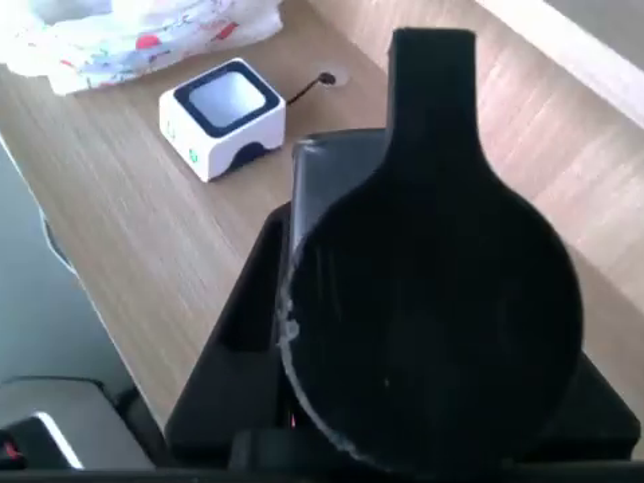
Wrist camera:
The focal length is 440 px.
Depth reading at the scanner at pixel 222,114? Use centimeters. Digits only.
47.6

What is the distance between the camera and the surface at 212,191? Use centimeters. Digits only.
49.6

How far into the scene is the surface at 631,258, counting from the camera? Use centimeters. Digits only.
47.2

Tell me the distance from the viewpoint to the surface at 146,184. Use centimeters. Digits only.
48.6

